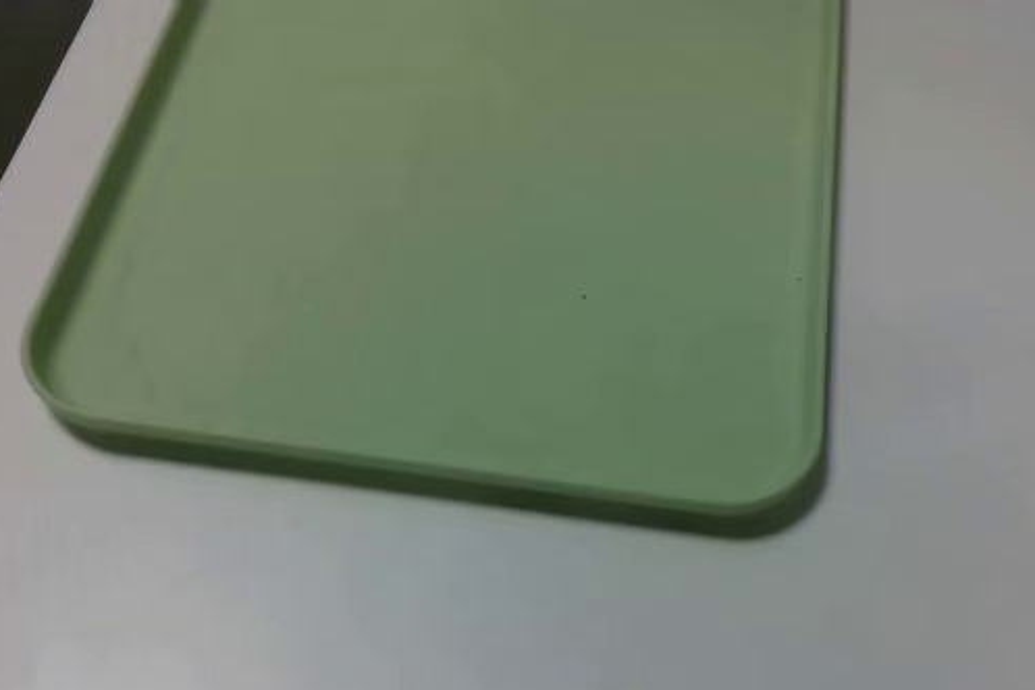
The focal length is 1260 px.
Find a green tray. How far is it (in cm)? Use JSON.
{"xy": [495, 250], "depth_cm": 46.0}
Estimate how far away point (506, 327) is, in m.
0.44
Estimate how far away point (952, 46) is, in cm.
54.0
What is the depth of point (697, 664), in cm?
38.0
